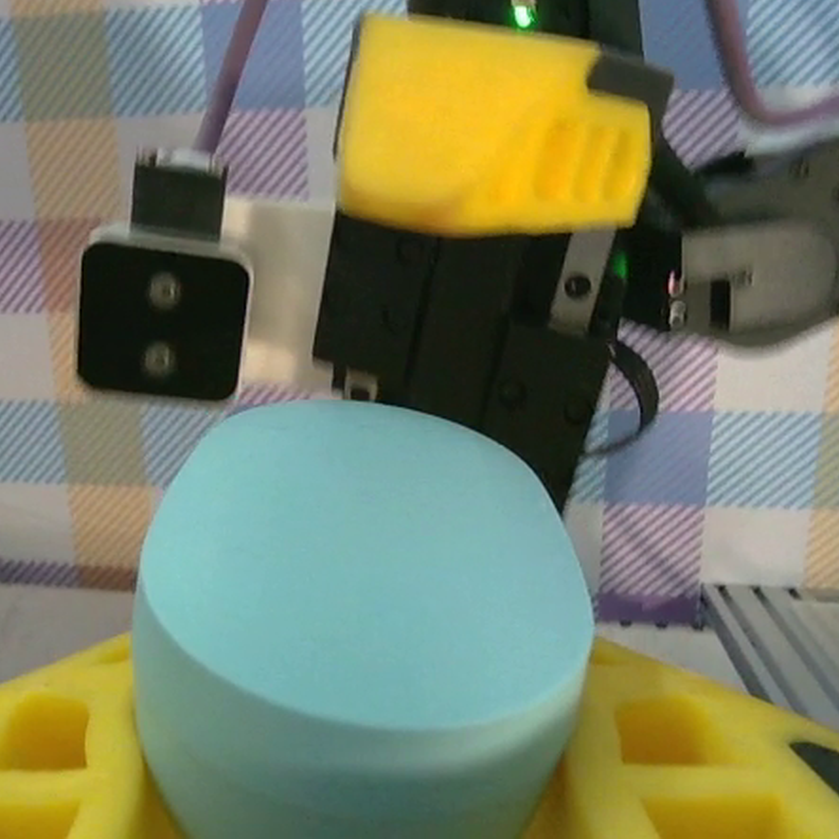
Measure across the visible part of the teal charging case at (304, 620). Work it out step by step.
Real size ≈ 3.8 cm
Edges: (135, 620), (591, 620)
Apparent size = 591 - 135 = 456 px
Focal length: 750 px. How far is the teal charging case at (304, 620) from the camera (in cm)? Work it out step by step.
Distance = focal length × real size / apparent size = 750 × 3.8 / 456 = 6.2 cm
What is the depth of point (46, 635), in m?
0.619
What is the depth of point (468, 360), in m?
0.170
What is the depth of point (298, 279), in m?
0.184
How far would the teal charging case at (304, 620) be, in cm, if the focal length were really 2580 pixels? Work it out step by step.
Distance = focal length × real size / apparent size = 2580 × 3.8 / 456 = 21.5 cm
